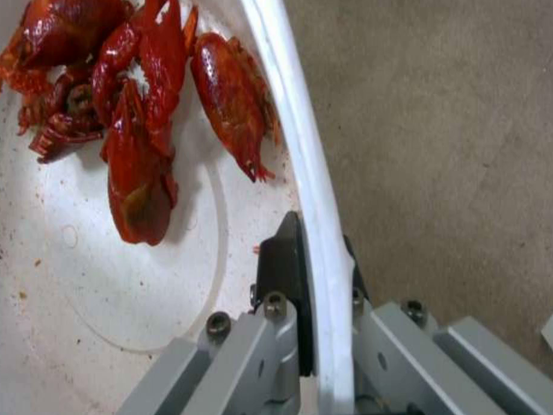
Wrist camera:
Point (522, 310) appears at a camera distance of 66.0 cm.
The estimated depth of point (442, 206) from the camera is 67.0 cm.
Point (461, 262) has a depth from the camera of 67.8 cm.
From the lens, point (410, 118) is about 65.8 cm away.
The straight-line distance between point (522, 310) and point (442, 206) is 24.6 cm.
